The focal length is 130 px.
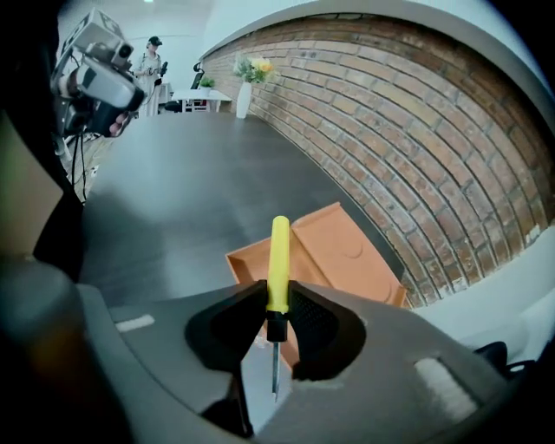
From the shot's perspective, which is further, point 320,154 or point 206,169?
point 320,154

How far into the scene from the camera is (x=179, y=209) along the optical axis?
0.236m

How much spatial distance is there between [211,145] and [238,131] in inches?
7.82

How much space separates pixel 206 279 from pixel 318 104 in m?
0.699

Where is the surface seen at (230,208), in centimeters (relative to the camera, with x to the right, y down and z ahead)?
(-10.6, -2.4, 27.8)

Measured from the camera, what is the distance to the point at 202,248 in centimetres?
21.0

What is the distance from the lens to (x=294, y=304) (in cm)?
9.4

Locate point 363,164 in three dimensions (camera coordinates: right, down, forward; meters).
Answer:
(0.300, -0.193, 0.392)

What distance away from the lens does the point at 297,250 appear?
0.826 feet

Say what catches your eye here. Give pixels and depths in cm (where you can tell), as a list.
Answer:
- screwdriver (279,260): 11.5 cm
- brick wall (390,112)
- orange box (346,251): 21.1 cm

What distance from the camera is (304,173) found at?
1.503 feet

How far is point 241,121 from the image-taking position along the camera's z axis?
0.622 m

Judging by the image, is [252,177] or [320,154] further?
[320,154]

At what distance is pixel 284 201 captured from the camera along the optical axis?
340 millimetres

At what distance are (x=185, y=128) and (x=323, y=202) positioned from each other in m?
0.650

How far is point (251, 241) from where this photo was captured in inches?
9.79

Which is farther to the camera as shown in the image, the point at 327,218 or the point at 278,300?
the point at 327,218

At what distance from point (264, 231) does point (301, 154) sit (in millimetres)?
448
